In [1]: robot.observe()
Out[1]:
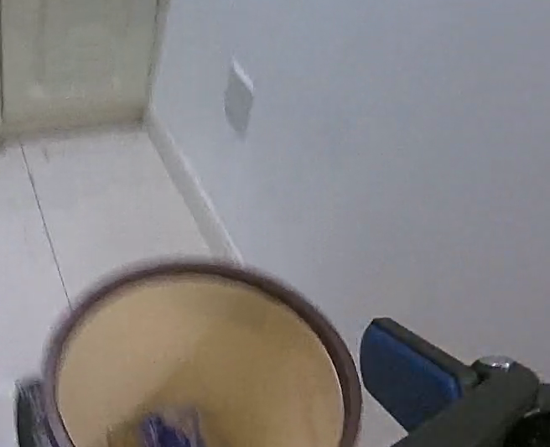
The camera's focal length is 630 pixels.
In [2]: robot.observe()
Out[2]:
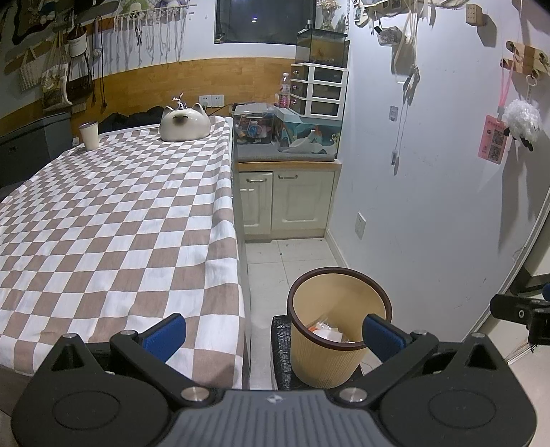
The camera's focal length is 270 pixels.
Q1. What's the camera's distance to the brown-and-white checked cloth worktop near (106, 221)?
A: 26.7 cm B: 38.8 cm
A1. B

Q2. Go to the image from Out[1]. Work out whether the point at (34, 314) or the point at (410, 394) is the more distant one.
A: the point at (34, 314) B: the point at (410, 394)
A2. A

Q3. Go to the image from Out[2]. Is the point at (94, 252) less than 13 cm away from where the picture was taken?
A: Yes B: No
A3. B

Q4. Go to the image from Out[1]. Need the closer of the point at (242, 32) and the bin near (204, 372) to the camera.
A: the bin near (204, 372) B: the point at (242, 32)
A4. A

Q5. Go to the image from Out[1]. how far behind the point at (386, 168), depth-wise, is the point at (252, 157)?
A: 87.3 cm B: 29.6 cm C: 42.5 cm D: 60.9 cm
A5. B

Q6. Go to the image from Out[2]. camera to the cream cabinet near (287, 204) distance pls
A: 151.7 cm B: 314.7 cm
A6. A

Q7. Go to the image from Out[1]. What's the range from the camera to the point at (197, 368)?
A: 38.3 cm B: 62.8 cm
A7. B

